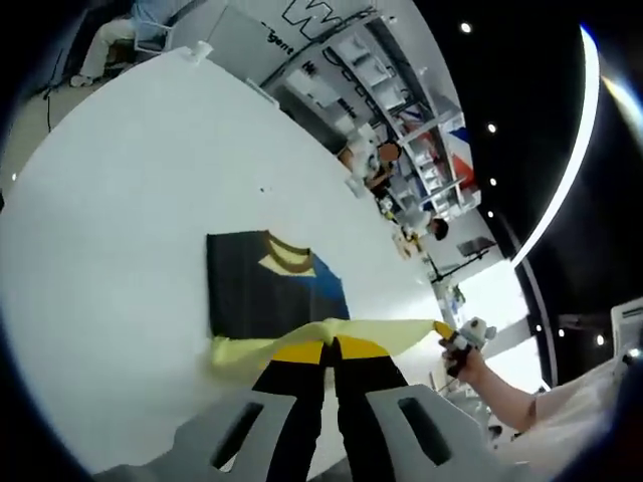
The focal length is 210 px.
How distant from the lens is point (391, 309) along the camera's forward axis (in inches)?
29.20

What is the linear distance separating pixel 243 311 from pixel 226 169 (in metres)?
0.290

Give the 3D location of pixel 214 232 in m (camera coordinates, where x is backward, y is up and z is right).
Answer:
(-0.308, 0.013, -0.177)

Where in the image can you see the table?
(121, 201)

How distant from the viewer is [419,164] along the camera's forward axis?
2826 millimetres

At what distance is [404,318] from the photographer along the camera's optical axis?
816mm

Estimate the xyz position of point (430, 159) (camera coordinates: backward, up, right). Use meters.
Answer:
(-2.739, 1.215, 1.561)

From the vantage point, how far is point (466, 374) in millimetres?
339

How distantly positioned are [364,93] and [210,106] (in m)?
2.519

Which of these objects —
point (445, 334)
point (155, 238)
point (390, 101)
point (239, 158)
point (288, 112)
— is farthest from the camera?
point (288, 112)

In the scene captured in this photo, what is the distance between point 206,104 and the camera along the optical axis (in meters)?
0.417

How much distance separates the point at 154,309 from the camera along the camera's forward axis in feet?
0.591

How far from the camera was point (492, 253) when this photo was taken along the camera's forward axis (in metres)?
4.696

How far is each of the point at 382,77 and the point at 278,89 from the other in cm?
112.5

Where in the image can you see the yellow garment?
(332, 334)

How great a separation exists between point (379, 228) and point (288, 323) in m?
0.898

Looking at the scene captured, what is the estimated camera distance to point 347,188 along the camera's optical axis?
101.9 cm

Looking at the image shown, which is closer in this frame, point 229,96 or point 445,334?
point 445,334

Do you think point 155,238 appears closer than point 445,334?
Yes
